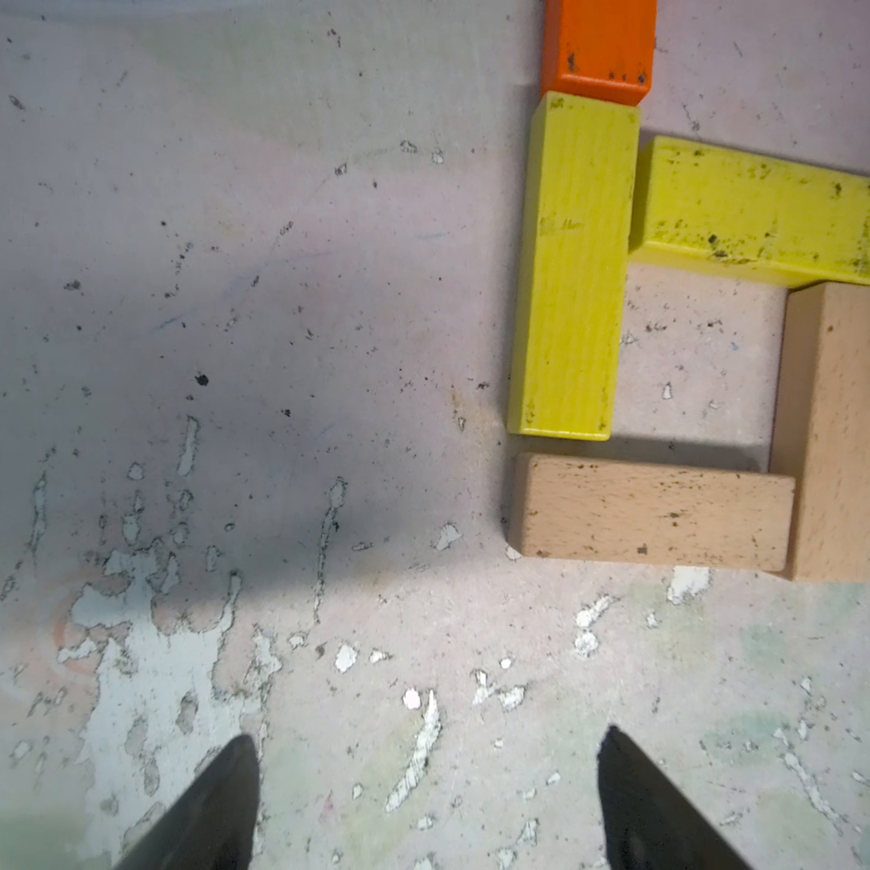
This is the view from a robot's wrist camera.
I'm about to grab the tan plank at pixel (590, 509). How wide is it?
I'd estimate 1.1 inches.
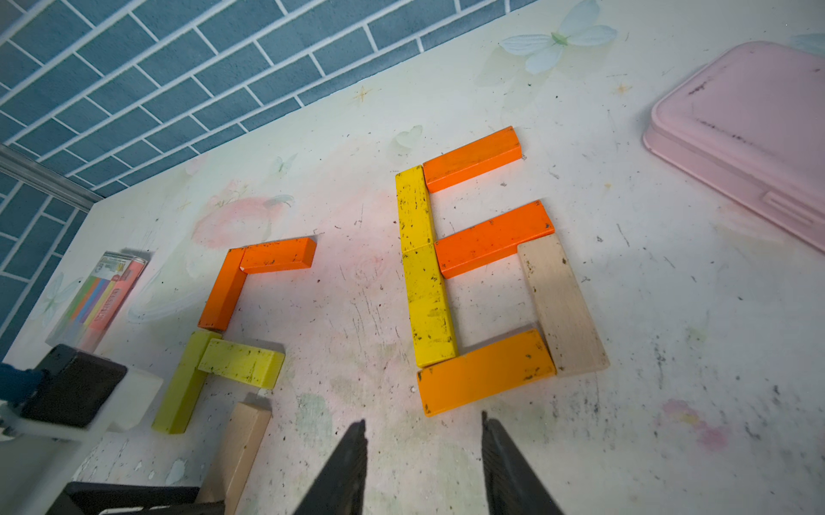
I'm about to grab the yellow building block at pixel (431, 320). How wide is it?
I'd estimate 1.2 inches.
